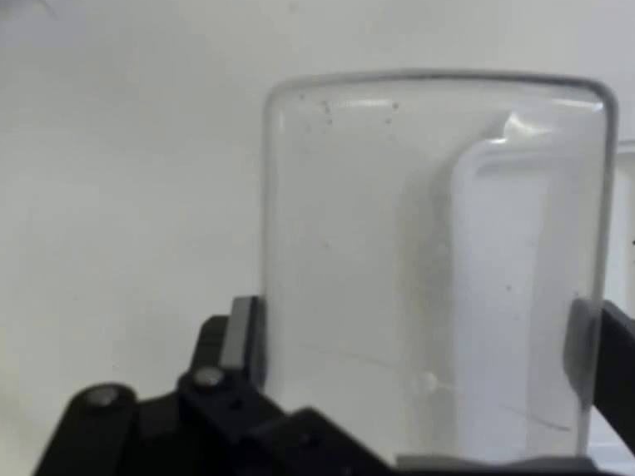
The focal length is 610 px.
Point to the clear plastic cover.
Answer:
(361,195)

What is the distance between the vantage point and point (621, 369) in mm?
136

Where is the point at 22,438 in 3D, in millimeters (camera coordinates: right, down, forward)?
(-161, 109, 324)

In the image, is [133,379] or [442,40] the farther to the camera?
[133,379]

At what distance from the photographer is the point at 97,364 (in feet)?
1.038

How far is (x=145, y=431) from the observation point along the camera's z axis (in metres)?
0.108

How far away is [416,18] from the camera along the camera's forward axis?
0.934ft

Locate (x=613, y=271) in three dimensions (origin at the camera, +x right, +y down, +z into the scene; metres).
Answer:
(0.139, 0.016, 0.291)

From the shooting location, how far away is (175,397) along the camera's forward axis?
119mm

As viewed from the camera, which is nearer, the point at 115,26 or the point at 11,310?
the point at 115,26

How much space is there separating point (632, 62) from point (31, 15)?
281 mm

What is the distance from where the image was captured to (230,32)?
0.291 meters

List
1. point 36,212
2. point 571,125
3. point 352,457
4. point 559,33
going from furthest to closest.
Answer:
point 36,212 → point 559,33 → point 571,125 → point 352,457

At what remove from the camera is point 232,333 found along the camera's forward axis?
0.139 m

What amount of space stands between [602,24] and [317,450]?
260mm

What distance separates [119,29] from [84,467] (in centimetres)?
25.0

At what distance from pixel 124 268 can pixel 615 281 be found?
0.240m

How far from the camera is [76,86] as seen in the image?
11.73 inches
